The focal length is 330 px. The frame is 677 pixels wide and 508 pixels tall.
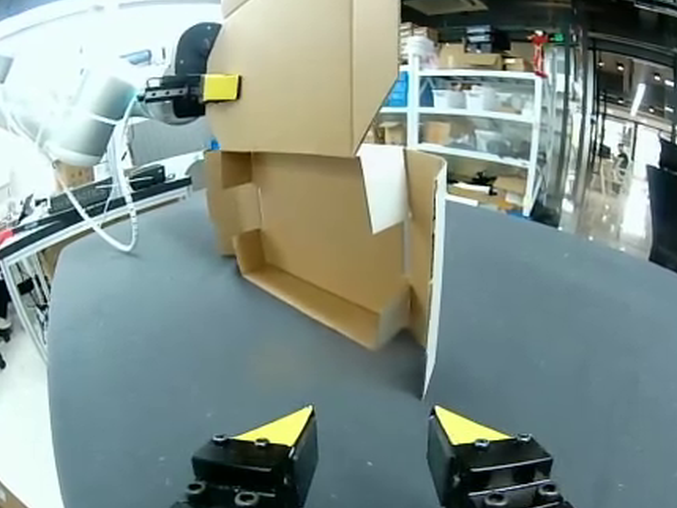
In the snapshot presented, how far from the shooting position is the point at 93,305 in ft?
1.015

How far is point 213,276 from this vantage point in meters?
0.357

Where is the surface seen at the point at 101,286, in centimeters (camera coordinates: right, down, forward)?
(-31.2, 3.0, 35.4)

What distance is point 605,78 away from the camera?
304.0cm

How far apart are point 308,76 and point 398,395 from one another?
206 mm

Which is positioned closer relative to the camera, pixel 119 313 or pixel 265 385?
pixel 265 385

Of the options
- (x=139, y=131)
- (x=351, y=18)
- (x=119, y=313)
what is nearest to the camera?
(x=351, y=18)

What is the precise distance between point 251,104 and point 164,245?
0.317 metres

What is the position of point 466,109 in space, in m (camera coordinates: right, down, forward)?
(1.030, -1.252, 2.477)

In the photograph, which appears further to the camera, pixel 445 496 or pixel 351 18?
pixel 351 18

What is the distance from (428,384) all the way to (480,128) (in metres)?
2.888

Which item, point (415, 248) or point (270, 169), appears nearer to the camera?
point (415, 248)

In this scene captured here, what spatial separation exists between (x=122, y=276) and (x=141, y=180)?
1098mm

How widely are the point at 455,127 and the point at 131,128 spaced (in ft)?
9.690

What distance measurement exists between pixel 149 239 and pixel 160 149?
8.883 feet

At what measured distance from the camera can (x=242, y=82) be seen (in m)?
0.252

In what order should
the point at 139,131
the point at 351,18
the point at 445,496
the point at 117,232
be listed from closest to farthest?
1. the point at 445,496
2. the point at 351,18
3. the point at 117,232
4. the point at 139,131

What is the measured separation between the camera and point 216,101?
11.05 inches

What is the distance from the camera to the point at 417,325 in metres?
0.233

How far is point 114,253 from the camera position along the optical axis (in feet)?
1.523

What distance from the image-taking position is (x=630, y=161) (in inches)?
128.06

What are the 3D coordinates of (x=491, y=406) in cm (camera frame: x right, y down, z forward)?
(9.1, 9.0, 16.9)

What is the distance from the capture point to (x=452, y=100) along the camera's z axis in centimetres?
255.8
